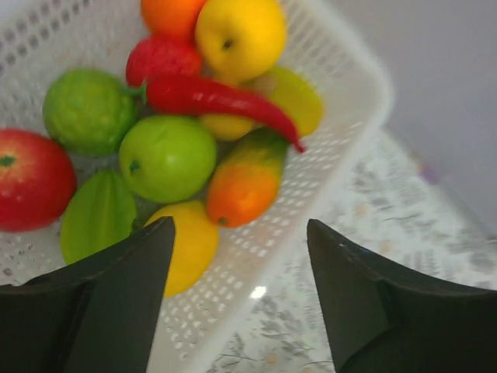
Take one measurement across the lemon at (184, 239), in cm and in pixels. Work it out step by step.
True span ≈ 6.7 cm
Opposite edges: (175, 204), (196, 281)
Span in pixels = √((196 − 175)² + (281 − 204)²) = 80 px
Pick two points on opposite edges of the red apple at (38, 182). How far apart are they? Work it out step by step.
True span ≈ 7.2 cm
Opposite edges: (38, 134), (38, 228)
Span in pixels = 228 − 134 = 94 px
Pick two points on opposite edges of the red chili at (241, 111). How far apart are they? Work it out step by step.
True span ≈ 13.5 cm
Opposite edges: (144, 84), (295, 127)
Span in pixels = √((295 − 144)² + (127 − 84)²) = 157 px
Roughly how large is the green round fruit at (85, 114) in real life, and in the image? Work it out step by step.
True span ≈ 6.8 cm
Opposite edges: (65, 147), (111, 75)
Span in pixels = √((111 − 65)² + (147 − 75)²) = 85 px
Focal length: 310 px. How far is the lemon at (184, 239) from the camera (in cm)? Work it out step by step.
Depth = focal length × true span ÷ span in pixels = 310 × 6.7 ÷ 80 = 26.0 cm
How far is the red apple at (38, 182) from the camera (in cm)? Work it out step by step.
Depth = focal length × true span ÷ span in pixels = 310 × 7.2 ÷ 94 = 23.7 cm
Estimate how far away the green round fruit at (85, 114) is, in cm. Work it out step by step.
Depth = focal length × true span ÷ span in pixels = 310 × 6.8 ÷ 85 = 24.8 cm
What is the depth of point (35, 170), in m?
0.216
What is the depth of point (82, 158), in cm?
28.4
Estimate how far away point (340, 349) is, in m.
0.102
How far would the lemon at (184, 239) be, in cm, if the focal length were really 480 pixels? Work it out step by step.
Depth = focal length × true span ÷ span in pixels = 480 × 6.7 ÷ 80 = 40.2 cm
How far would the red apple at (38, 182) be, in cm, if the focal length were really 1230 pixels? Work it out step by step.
Depth = focal length × true span ÷ span in pixels = 1230 × 7.2 ÷ 94 = 94.2 cm
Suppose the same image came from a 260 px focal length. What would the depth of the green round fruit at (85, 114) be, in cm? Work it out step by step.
Depth = focal length × true span ÷ span in pixels = 260 × 6.8 ÷ 85 = 20.8 cm
